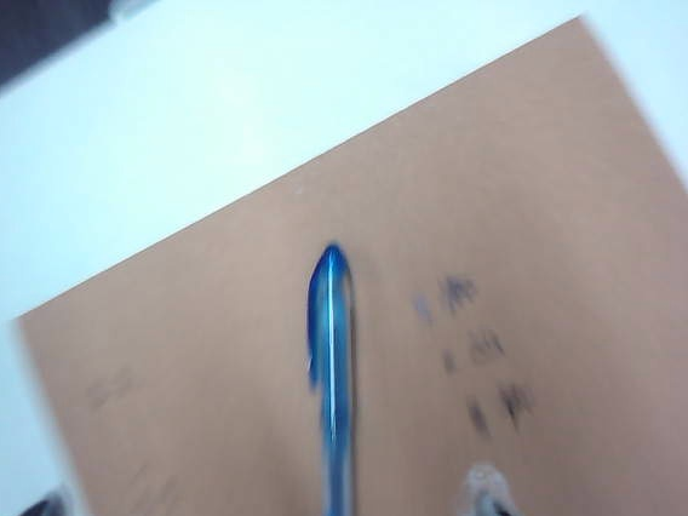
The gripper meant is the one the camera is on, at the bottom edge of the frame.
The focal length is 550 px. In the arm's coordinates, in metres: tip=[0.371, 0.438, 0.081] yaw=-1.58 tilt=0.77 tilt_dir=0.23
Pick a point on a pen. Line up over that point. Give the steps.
Pen: pixel (331, 399)
Where the gripper would land: (351, 450)
Gap right in the picture ≈ -0.007 m
Gap up in the picture ≈ 0.018 m
Picture right, in the arm's axes = (cos(yaw), sin(yaw)) = (cos(-1.58), sin(-1.58)) = (-0.009, -1.000)
Picture up, in the arm's axes = (-sin(yaw), cos(yaw)) = (1.000, -0.009)
Move = gap right × picture right + gap up × picture up = -0.007 × (-0.009, -1.000) + 0.018 × (1.000, -0.009) = (0.018, 0.007) m
Target = tip + move = (0.371, 0.438) + (0.018, 0.007) = (0.389, 0.445) m
Length of the move = √(0.018² + 0.007²) = 0.019 m
Lined up before the move (within 0.02 m)? 0.019 < 0.02, so yes
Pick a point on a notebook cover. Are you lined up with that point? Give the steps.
Notebook cover: pixel (193, 363)
Where the gripper would land: (351, 450)
Gap right in the picture ≈ -0.066 m
Gap up in the picture ≈ 0.030 m
Picture right, in the arm's axes = (cos(yaw), sin(yaw)) = (cos(-1.58), sin(-1.58)) = (-0.009, -1.000)
Picture up, in the arm's axes = (-sin(yaw), cos(yaw)) = (1.000, -0.009)
Move = gap right × picture right + gap up × picture up = -0.066 × (-0.009, -1.000) + 0.030 × (1.000, -0.009) = (0.031, 0.066) m
Target = tip + move = (0.371, 0.438) + (0.031, 0.066) = (0.402, 0.504) m
Length of the move = √(0.031² + 0.066²) = 0.073 m
Lined up (within 0.02 m)? 0.073 ≥ 0.02, so no
